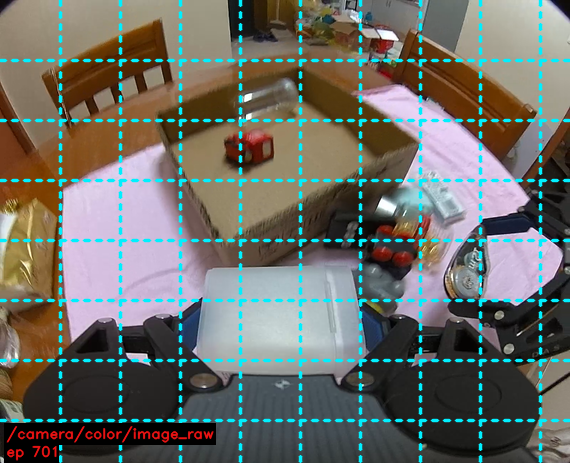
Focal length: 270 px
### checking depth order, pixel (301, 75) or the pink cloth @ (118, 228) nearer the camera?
pink cloth @ (118, 228)

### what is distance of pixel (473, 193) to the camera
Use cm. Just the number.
33.1

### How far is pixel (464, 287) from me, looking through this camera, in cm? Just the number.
16.7

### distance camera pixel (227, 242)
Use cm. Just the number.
19.3

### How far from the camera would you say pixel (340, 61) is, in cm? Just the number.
56.6

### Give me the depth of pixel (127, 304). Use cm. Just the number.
23.9

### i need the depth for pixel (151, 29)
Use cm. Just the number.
51.5

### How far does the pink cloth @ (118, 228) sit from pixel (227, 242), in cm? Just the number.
18.9

